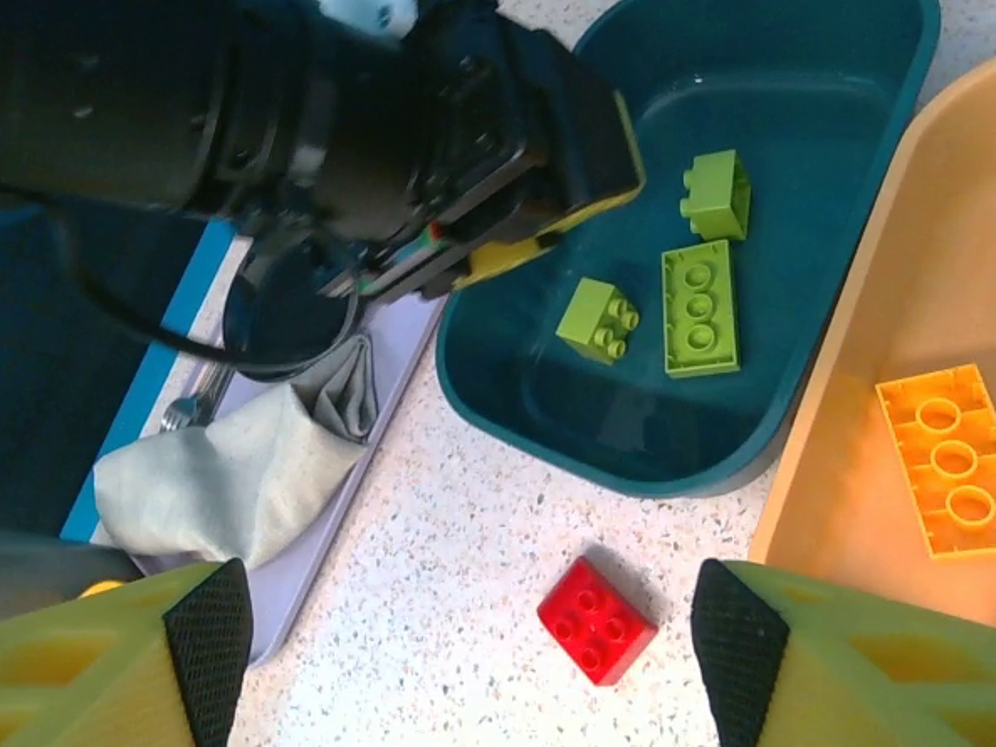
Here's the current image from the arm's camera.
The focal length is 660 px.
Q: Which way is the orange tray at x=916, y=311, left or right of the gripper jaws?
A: Right
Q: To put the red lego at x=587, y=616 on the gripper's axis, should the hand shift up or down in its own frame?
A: Down
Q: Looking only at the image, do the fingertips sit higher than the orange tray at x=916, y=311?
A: No
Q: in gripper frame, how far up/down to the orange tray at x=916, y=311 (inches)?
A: Down: 1.2 in
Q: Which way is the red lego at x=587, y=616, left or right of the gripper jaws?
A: Right
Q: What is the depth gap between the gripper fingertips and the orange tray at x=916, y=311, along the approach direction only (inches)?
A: Approx. 6.9 in
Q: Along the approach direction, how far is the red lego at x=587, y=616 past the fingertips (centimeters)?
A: Approx. 13.5 cm
